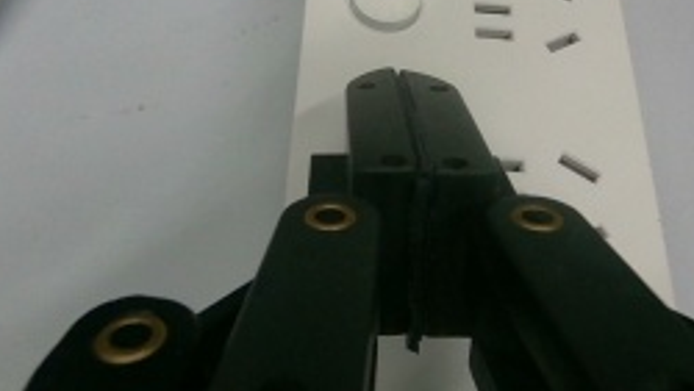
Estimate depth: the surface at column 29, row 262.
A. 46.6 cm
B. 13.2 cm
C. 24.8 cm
B.
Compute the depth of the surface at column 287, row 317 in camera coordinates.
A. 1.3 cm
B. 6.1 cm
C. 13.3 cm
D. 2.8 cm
B.
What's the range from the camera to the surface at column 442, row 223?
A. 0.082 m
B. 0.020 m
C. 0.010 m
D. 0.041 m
A.
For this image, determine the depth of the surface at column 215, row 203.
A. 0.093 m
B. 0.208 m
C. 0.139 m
C.
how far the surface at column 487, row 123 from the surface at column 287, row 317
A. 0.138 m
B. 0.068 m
B.
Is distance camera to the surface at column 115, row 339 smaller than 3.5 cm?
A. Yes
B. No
B.
